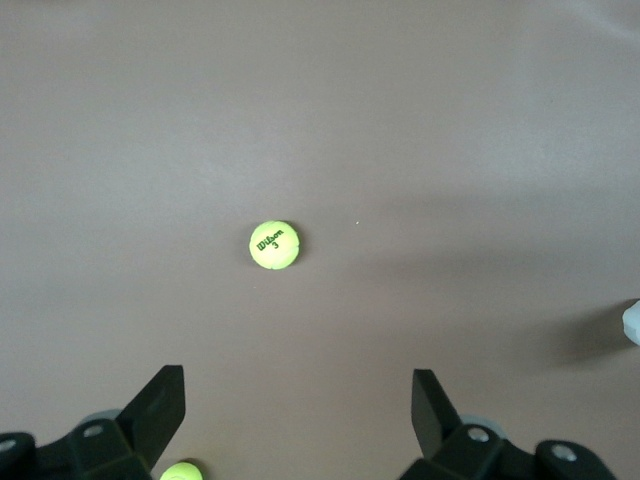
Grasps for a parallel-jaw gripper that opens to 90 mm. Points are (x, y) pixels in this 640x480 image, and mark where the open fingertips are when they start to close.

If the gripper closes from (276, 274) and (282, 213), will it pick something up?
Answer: Yes

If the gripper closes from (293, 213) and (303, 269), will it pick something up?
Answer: No

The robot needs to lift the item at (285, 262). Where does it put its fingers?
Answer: [[254, 221], [297, 266]]

